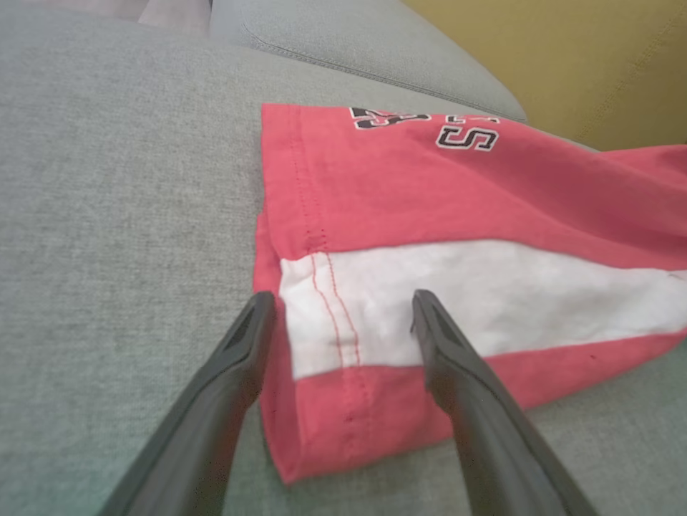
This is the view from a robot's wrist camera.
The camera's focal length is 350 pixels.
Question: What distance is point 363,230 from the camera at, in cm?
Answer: 12.6 centimetres

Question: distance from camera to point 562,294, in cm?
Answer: 13.0 centimetres

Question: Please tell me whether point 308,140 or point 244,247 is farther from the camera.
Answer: Point 308,140

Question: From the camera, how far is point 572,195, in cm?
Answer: 16.4 centimetres

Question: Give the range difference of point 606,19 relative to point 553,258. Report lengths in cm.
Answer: 45.8 centimetres

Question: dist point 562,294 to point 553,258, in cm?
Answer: 1.8 centimetres

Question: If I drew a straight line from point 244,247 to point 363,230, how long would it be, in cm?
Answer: 4.2 centimetres

